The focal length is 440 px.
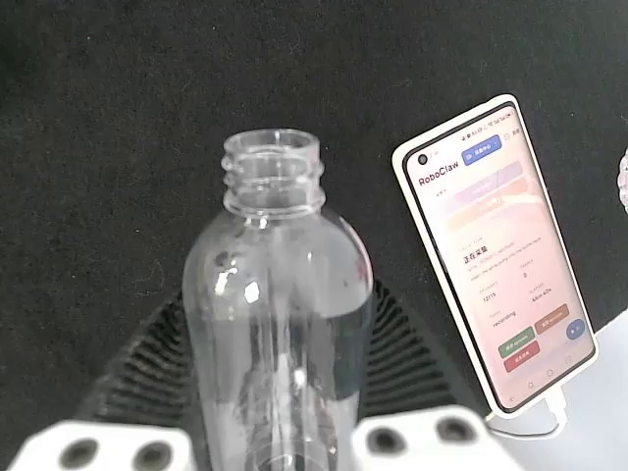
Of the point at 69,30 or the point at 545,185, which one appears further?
the point at 545,185

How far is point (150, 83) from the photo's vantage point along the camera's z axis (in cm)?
18.5

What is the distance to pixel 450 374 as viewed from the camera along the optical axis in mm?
93

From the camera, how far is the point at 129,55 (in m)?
0.182

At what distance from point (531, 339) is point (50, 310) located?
231mm

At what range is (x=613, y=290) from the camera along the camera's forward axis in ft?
0.831

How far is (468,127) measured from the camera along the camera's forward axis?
21.7 centimetres

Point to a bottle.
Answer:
(274,245)

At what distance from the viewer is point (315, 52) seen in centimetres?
20.0

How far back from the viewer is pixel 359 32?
20.4 cm

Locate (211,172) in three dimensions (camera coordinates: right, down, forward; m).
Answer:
(-0.042, -0.025, 0.193)

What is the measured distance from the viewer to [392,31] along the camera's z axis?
208 mm

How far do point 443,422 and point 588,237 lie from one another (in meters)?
0.211

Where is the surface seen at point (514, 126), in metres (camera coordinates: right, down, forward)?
(0.103, -0.052, 0.223)

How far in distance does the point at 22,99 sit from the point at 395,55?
16.0 cm

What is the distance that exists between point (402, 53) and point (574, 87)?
0.323ft

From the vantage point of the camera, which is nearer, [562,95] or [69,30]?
[69,30]
